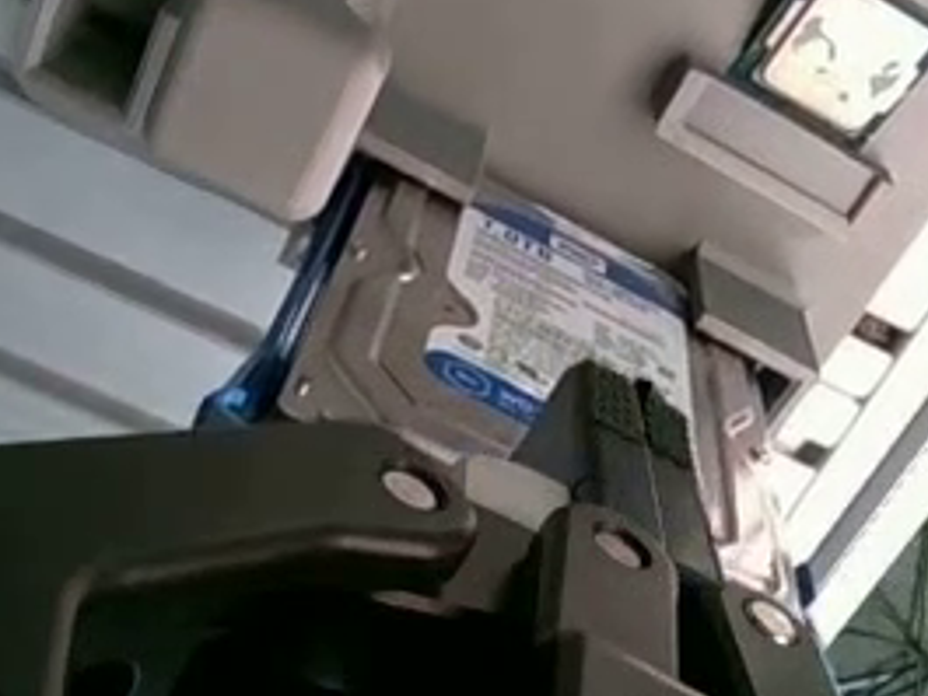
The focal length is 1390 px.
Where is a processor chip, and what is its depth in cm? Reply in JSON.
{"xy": [845, 54], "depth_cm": 32.1}
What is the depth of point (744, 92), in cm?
32.8
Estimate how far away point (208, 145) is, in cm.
20.8
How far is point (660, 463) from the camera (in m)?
0.158
